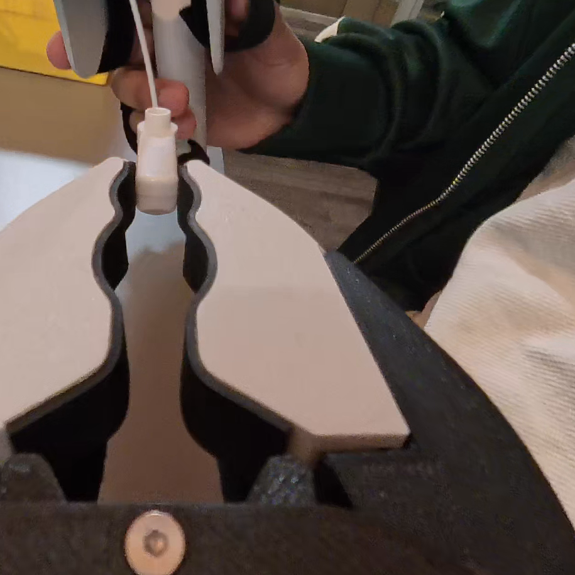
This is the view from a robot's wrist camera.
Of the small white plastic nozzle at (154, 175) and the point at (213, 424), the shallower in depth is the point at (213, 424).
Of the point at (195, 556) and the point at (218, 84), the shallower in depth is the point at (195, 556).
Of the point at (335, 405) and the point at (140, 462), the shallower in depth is the point at (335, 405).
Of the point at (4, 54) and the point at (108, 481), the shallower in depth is the point at (108, 481).
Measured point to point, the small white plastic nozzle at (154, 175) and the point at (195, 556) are 9cm apart.
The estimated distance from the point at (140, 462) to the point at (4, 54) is 36cm.
